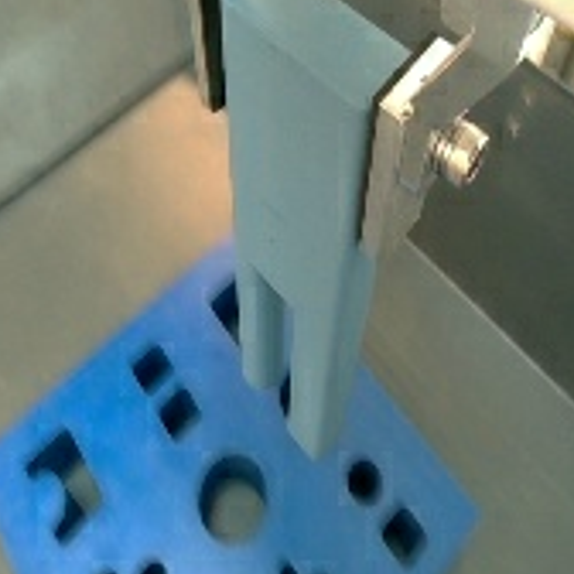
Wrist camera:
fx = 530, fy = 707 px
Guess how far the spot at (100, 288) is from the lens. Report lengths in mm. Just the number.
454
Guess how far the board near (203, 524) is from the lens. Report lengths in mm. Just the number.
350
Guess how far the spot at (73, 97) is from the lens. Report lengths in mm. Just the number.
515
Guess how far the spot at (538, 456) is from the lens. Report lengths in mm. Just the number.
406
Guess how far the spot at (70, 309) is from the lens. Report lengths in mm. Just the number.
445
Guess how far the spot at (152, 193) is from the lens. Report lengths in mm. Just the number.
498
